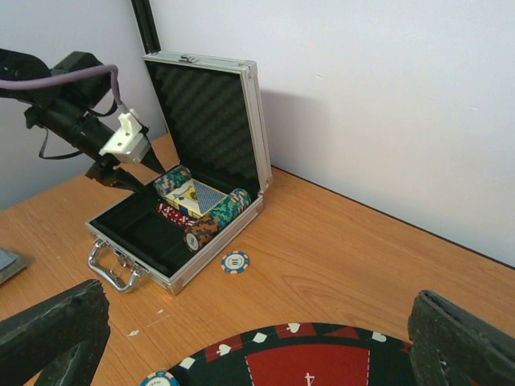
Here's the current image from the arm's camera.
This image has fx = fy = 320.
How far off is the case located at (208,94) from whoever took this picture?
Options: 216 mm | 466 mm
466 mm
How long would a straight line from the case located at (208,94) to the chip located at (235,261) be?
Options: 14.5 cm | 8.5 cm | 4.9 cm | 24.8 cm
24.8 cm
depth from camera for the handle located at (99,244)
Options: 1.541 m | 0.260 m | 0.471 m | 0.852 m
0.471 m
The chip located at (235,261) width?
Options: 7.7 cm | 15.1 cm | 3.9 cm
3.9 cm
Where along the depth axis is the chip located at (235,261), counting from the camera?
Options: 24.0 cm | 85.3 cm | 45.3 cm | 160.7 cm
45.3 cm
